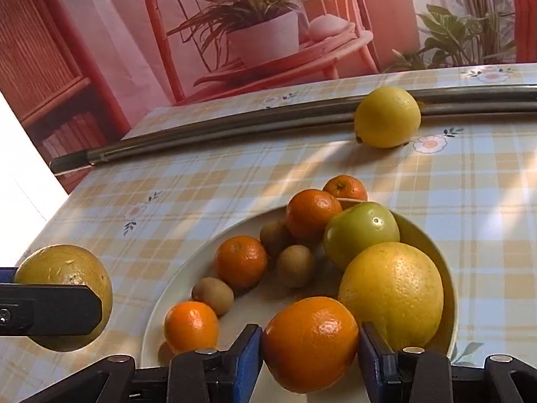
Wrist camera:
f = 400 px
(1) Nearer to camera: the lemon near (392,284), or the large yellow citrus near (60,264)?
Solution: the large yellow citrus
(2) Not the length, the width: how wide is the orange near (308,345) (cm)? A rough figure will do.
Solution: 3 cm
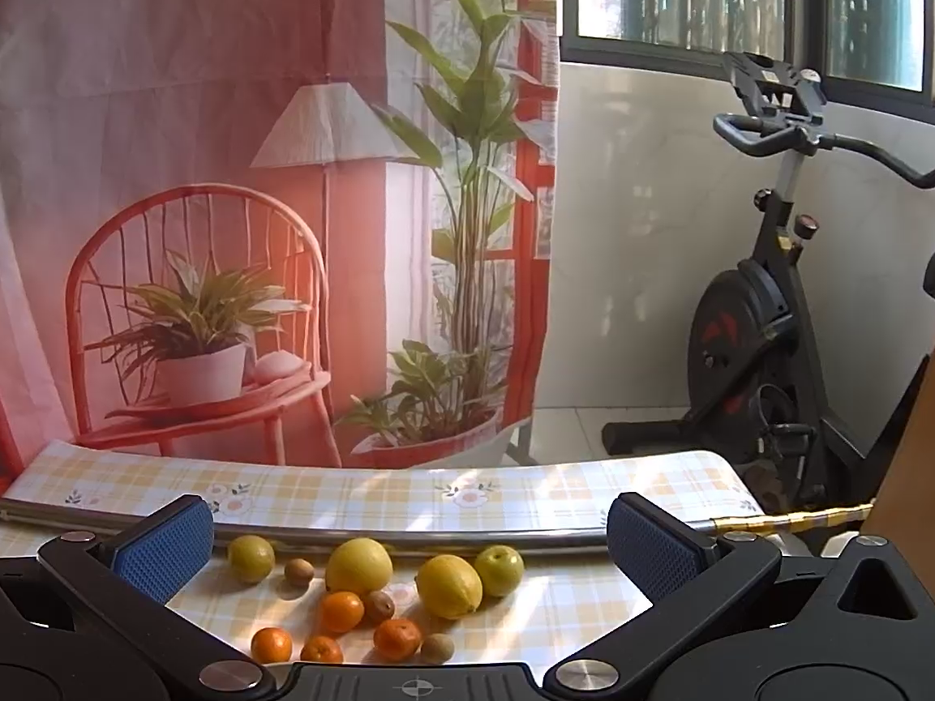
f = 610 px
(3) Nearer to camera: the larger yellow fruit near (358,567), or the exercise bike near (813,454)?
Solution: the larger yellow fruit
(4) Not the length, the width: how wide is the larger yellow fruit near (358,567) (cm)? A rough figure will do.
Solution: 6 cm
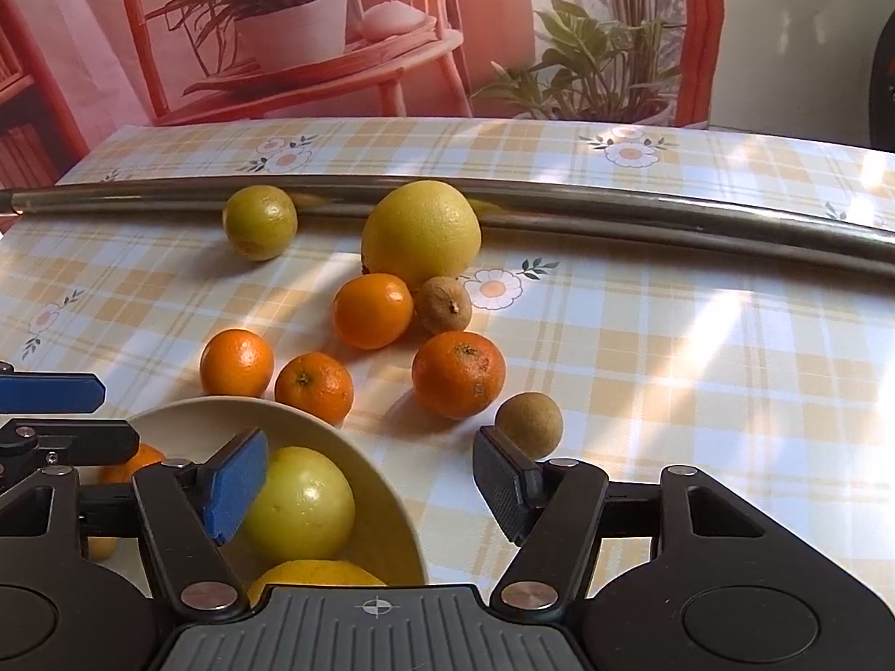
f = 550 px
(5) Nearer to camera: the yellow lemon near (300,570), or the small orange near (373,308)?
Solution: the yellow lemon
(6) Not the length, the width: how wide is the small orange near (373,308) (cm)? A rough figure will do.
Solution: 4 cm
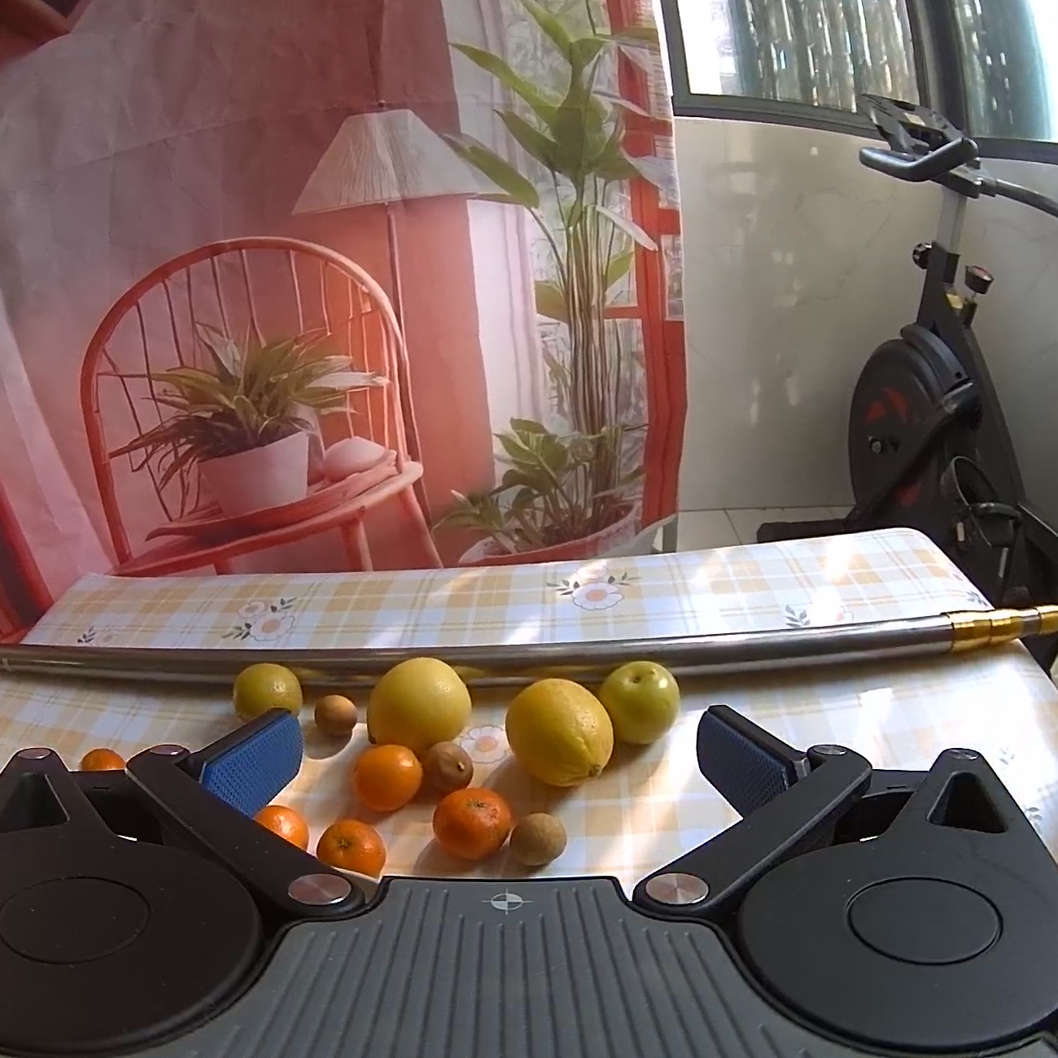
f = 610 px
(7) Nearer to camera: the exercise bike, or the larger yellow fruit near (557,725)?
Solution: the larger yellow fruit
